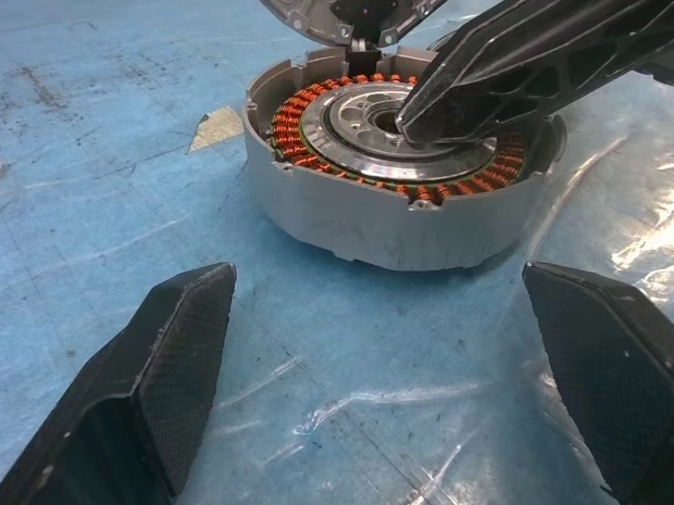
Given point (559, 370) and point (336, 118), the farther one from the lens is point (336, 118).
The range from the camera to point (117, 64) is 8.6 in.
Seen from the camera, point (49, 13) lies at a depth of 10.6 in.
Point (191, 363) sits 3.1 in from the camera.
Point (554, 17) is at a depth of 3.7 in.
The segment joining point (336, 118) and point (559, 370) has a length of 3.5 in.
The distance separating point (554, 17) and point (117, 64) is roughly 8.2 in.
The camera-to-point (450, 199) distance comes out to 3.8 in.
